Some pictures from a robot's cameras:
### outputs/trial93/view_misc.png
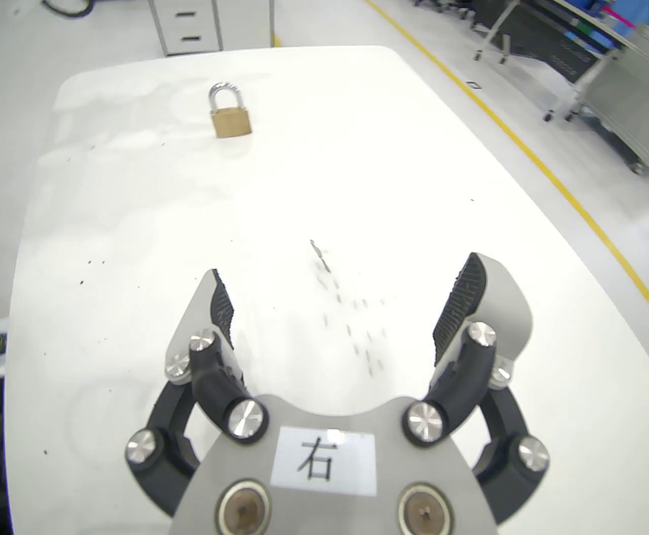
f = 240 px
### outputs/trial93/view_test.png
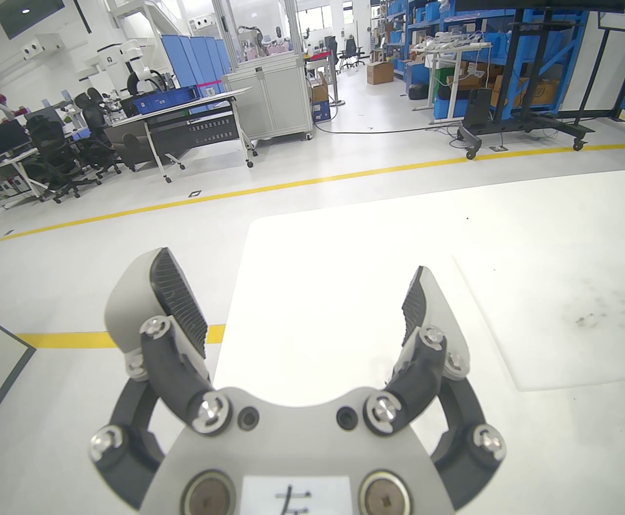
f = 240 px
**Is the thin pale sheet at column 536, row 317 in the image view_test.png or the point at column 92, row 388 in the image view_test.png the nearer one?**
the thin pale sheet at column 536, row 317 in the image view_test.png

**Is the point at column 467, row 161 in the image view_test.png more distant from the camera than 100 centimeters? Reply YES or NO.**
YES

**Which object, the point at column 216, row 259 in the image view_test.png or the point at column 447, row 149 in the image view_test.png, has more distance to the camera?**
the point at column 447, row 149 in the image view_test.png

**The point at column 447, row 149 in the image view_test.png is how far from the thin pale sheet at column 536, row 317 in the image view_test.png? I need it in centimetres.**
~233.2 centimeters

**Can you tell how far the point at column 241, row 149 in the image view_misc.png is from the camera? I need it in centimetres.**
~30.4 centimeters

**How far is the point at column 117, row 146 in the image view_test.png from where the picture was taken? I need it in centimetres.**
~281.9 centimeters

